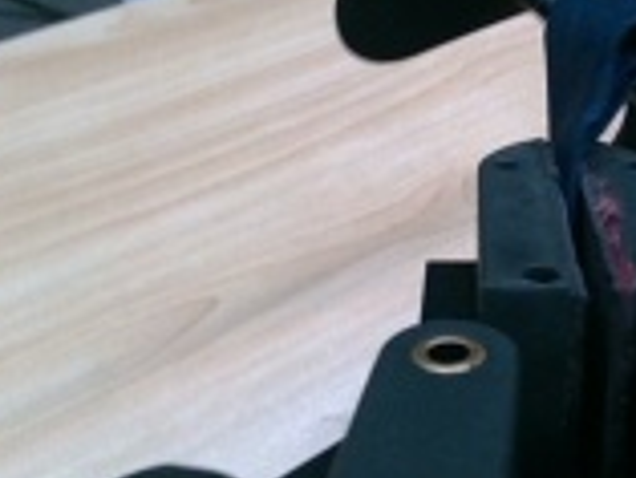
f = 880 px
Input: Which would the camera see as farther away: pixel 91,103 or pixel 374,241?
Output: pixel 91,103
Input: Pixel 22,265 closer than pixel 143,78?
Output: yes
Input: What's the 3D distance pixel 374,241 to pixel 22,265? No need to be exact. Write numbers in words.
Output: twelve centimetres
